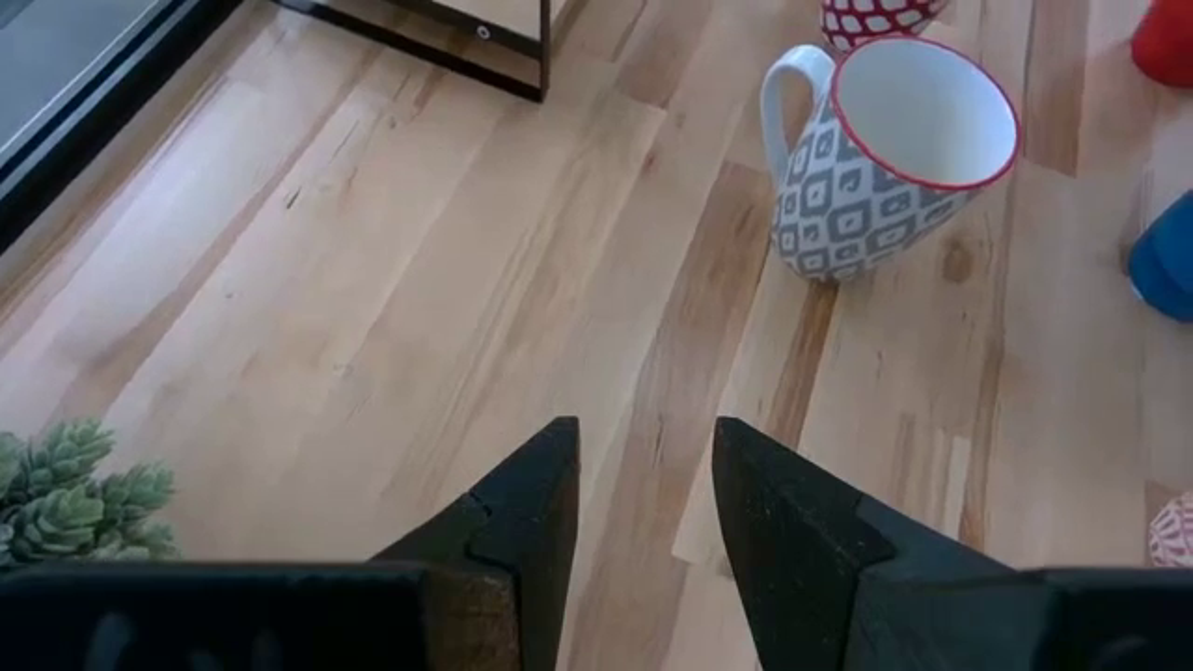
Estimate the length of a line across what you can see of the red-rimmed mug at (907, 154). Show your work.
Real size ~ 11.3 cm
Edge pixels: (769, 166), (1018, 145)
Apparent size = sqrt((1018 - 769)**2 + (166 - 145)**2) = 250 px
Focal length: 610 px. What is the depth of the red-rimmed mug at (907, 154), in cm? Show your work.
Distance = focal length * real size / apparent size = 610 * 11.3 / 250 = 27.6 cm
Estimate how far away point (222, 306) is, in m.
0.301
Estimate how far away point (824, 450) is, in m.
0.306
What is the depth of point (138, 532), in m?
0.203
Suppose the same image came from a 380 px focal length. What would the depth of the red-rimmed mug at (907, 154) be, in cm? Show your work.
Distance = focal length * real size / apparent size = 380 * 11.3 / 250 = 17.2 cm
